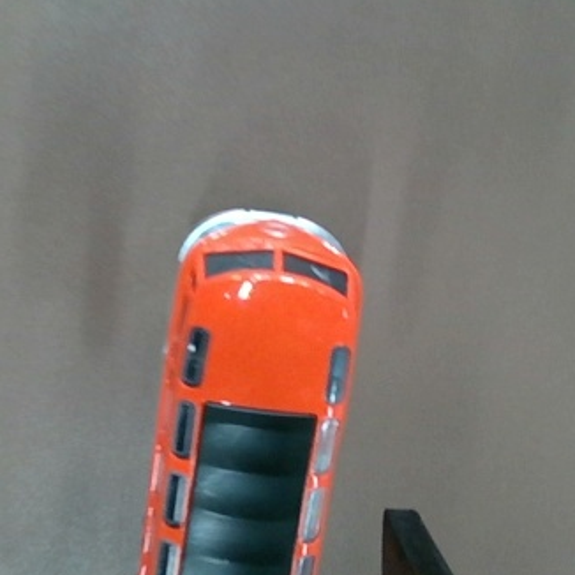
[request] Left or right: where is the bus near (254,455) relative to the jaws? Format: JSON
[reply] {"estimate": "right"}
